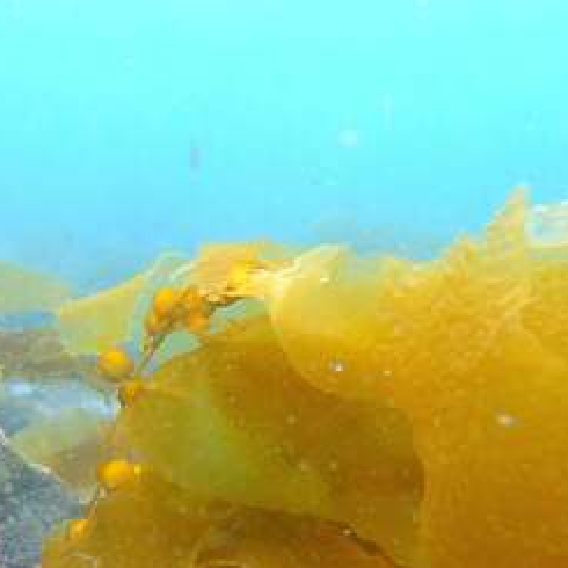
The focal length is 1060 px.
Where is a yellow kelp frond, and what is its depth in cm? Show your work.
Location: (274, 439)
Edge pixels: (144, 388), (418, 494)
Apparent size = √((418 − 144)² + (494 − 388)²) = 294 px
True size ≈ 23.7 cm
Distance = focal length × true size ÷ apparent size = 1060 × 23.7 ÷ 294 = 85.4 cm
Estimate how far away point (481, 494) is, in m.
0.724
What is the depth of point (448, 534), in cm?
73.1
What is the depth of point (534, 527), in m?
0.709
